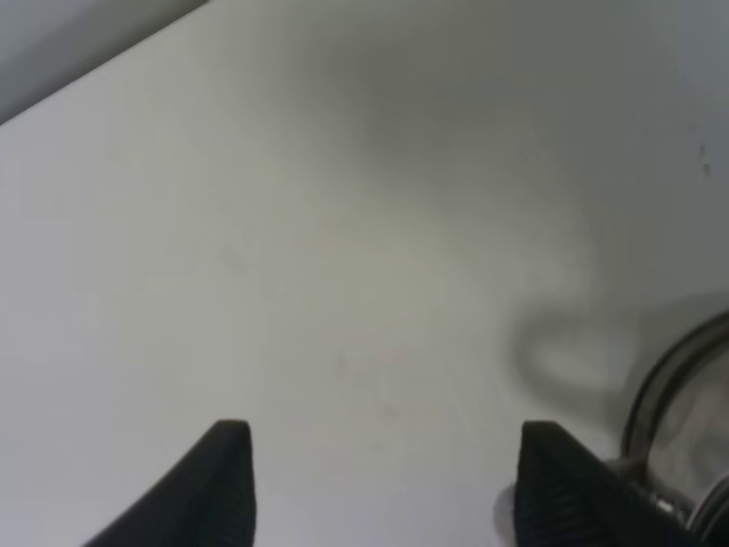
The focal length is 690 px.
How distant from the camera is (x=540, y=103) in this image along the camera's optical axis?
0.214 metres

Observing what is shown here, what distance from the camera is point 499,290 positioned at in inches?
8.73

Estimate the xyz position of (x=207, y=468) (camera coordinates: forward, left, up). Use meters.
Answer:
(0.098, 0.022, -0.028)

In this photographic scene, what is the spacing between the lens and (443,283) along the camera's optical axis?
0.752 ft

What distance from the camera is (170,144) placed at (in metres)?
0.268

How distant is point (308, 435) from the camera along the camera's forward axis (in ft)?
0.808

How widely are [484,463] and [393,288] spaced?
6.4 cm

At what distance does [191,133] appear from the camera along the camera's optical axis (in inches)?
10.40

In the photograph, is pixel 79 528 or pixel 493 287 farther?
pixel 79 528

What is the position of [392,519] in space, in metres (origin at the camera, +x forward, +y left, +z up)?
(0.236, -0.010, -0.084)

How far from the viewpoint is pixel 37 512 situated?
0.996ft

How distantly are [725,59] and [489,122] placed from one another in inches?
2.64

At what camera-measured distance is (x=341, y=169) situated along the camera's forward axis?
0.794ft

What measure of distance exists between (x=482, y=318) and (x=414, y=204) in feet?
0.145

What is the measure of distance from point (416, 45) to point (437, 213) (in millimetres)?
56

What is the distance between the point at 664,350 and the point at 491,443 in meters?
0.060

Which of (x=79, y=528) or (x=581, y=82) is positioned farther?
(x=79, y=528)

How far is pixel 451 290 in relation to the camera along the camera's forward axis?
0.748 feet

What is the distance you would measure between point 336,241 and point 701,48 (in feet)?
0.412

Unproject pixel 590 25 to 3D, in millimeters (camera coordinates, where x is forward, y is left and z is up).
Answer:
(207, -67, 73)
